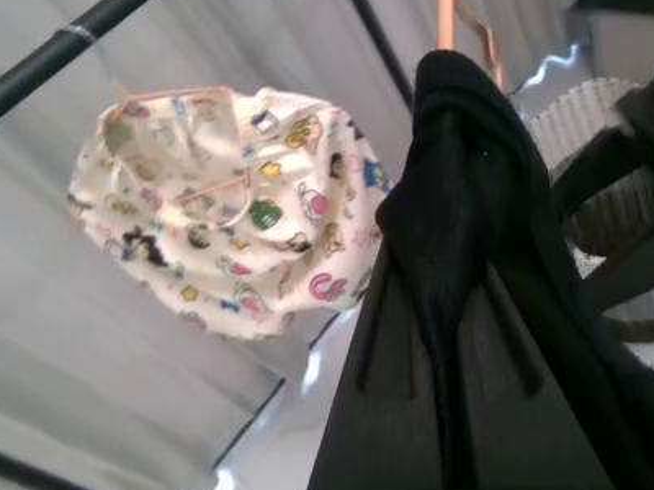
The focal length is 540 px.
the spot at <141, 40> depth (from camera) - 1.2 m.
estimated depth of the spot at <304, 384> - 1.6 m.
camera-to-spot at <30, 418> distance - 1.3 m.
Euclidean distance the spot at <30, 418> to the spot at <7, 164> - 0.6 m.
distance from camera to the spot at <342, 131> - 0.6 m.
